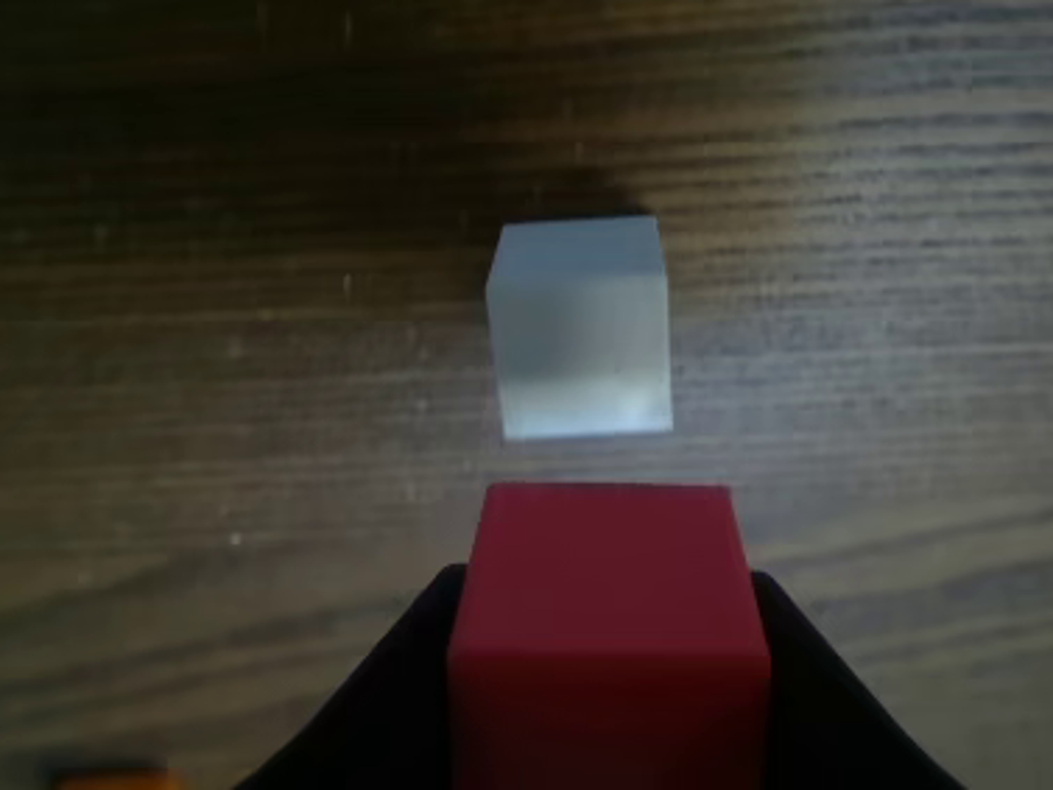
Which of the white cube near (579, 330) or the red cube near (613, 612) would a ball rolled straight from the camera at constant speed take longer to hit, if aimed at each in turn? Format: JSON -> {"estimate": "the white cube"}
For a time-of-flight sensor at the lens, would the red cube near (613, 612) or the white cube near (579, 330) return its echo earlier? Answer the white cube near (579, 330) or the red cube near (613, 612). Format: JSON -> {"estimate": "the red cube"}
